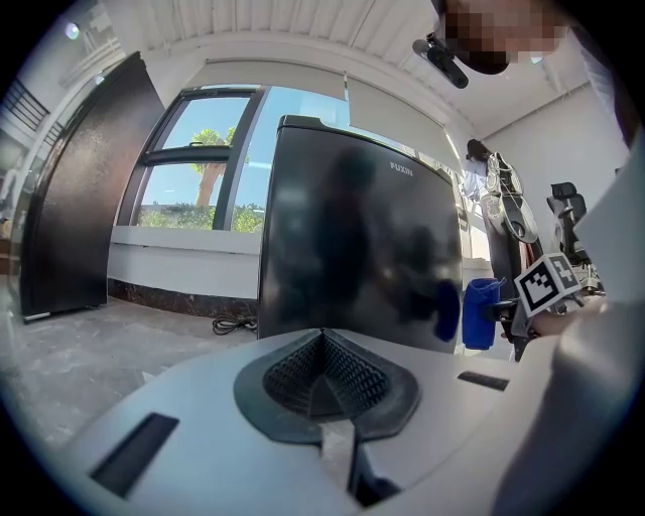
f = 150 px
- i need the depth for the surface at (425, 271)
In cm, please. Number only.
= 22.7
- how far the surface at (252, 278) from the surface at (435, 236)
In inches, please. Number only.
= 25.8
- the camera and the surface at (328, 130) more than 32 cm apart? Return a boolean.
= false
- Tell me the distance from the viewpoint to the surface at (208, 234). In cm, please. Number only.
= 57.6
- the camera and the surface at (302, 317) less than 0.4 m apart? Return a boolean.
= true
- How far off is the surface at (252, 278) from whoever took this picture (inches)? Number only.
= 24.8
